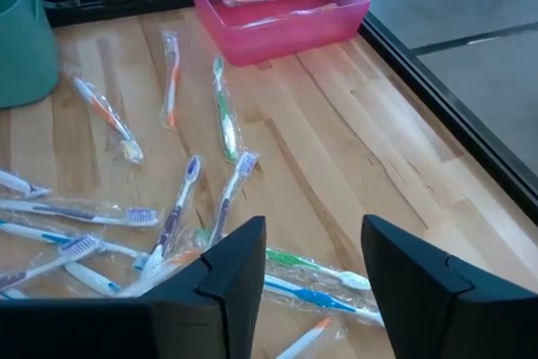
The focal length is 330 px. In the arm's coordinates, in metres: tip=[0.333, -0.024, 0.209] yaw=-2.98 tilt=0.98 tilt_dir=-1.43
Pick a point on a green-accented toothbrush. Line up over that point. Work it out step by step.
Green-accented toothbrush: at (230, 136)
Spot straight below the gripper: (293, 340)
Offset right in the picture ≈ -0.079 m
Offset up in the picture ≈ 0.229 m
Picture right, in the arm's axes = (cos(yaw), sin(yaw)) = (cos(-2.98), sin(-2.98)) = (-0.987, -0.161)
Picture up, in the arm's axes = (-sin(yaw), cos(yaw)) = (0.161, -0.987)
Move = offset right · picture right + offset up · picture up = -0.079 · (-0.987, -0.161) + 0.229 · (0.161, -0.987) = (0.115, -0.213) m
Goal = tip + move = (0.333, -0.024) + (0.115, -0.213) = (0.448, -0.237) m
Distance to move = √(0.115² + (-0.213)²) = 0.242 m
Lined up already (within 0.02 m)? 0.242 ≥ 0.02, so no
